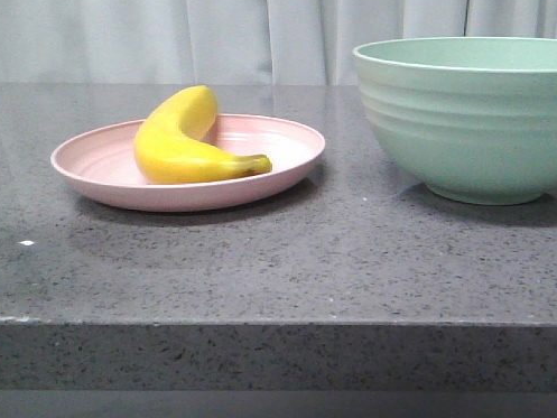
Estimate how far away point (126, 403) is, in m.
0.293
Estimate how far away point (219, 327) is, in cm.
25.1
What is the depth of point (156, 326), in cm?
25.2
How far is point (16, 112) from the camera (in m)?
0.854
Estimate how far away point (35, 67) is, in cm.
83.2
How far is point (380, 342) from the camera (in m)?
0.254
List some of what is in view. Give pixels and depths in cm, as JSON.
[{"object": "yellow banana", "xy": [169, 147], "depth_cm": 35.8}, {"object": "pink plate", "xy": [102, 166], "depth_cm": 44.1}, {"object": "white curtain", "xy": [44, 28], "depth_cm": 80.6}, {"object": "green bowl", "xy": [472, 120], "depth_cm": 30.8}]
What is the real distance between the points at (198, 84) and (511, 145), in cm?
64.0
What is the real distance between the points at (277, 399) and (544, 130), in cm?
20.7
